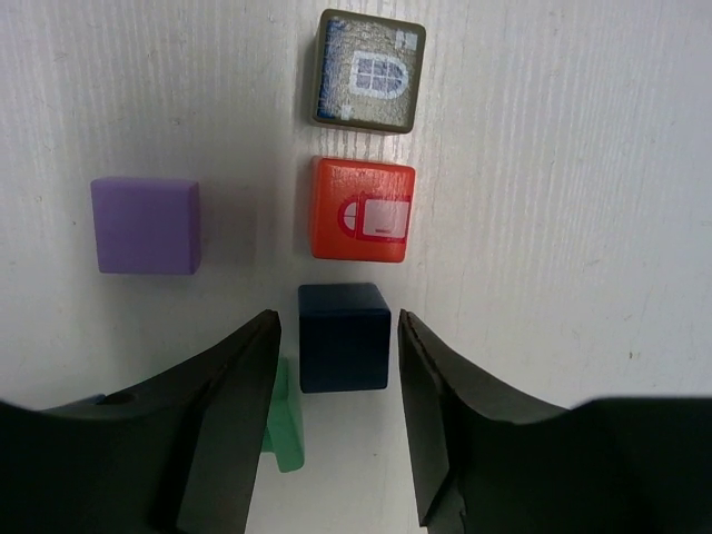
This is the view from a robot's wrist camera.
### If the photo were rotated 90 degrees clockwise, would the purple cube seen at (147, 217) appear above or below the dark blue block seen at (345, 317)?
above

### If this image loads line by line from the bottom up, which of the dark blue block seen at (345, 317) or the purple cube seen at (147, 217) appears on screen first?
the dark blue block

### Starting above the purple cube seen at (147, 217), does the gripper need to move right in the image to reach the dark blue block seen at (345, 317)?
yes

